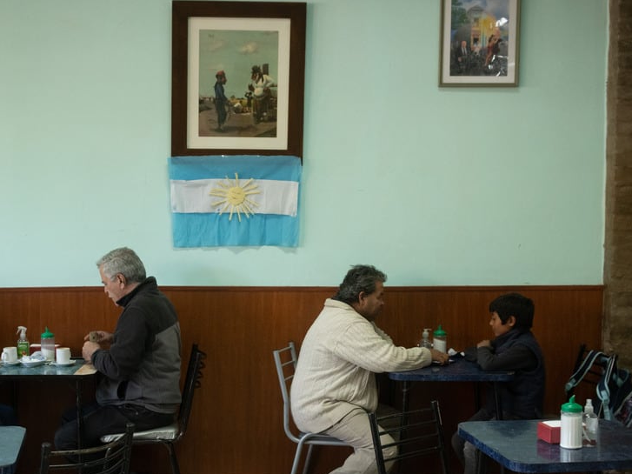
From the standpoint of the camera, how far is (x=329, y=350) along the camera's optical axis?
171 inches

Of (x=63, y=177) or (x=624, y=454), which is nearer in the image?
(x=624, y=454)

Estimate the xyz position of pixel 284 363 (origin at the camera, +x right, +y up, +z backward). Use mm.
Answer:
(-179, -727, -4888)

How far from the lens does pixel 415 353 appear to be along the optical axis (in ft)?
14.4

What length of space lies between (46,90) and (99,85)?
30 centimetres

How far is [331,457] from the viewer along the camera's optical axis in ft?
16.3

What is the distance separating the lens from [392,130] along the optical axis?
500 cm

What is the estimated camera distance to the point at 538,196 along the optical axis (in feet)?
16.8

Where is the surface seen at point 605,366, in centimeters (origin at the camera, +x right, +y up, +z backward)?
(155, -70, -473)

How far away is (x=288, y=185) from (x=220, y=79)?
0.71 m

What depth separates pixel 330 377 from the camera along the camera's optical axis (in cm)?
438

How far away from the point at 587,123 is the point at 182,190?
92.8 inches

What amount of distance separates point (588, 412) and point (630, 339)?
1801 millimetres

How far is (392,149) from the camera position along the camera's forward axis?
500 centimetres

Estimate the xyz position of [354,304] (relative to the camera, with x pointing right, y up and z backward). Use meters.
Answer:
(0.20, -0.35, -4.48)

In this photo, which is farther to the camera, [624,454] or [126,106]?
[126,106]

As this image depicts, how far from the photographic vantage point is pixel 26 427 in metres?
4.78

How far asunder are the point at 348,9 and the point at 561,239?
5.92 feet

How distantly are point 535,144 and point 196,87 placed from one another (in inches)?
77.9

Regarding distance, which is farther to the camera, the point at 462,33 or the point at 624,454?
the point at 462,33

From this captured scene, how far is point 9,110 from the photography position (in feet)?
15.5
